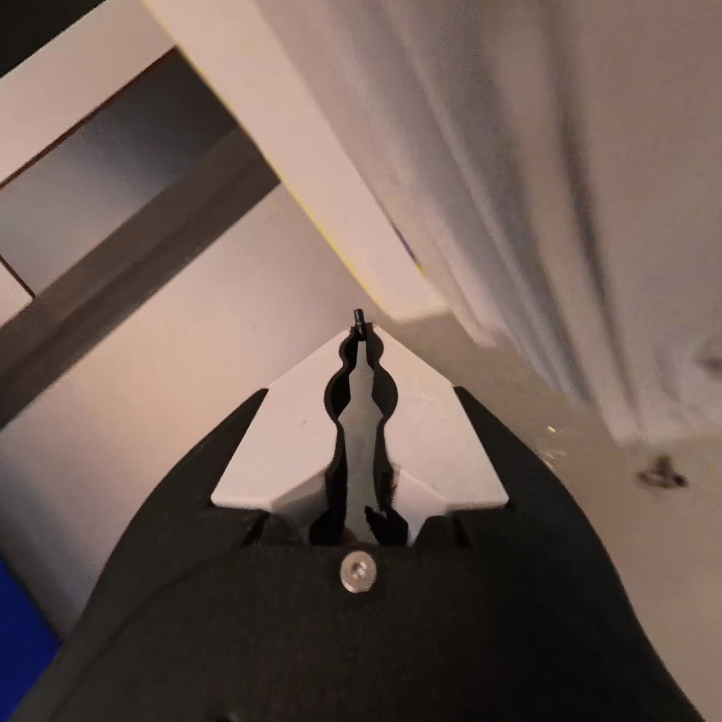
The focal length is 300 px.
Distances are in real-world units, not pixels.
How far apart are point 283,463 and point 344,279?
0.122 m

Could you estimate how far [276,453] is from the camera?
7.4cm

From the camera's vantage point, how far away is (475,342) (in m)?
0.164

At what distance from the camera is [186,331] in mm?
168

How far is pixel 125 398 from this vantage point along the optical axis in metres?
0.162

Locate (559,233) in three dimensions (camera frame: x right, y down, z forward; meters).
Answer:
(0.024, -0.015, 0.036)

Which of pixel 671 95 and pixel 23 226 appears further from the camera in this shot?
pixel 23 226

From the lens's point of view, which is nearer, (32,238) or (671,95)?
(671,95)

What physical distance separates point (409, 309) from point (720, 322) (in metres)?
0.112

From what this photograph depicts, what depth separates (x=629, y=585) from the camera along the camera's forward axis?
145mm

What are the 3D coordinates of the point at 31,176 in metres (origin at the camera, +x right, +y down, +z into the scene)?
(-0.200, -0.112, 0.184)

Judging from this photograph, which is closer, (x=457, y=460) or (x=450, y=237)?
(x=450, y=237)

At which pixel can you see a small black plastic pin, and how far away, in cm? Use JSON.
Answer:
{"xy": [358, 317], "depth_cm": 15.5}

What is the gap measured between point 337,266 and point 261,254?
0.145 feet

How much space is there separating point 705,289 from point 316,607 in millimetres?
68

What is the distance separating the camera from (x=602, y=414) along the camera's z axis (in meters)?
0.153

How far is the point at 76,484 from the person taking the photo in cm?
15.5

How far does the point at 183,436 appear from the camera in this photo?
159 mm
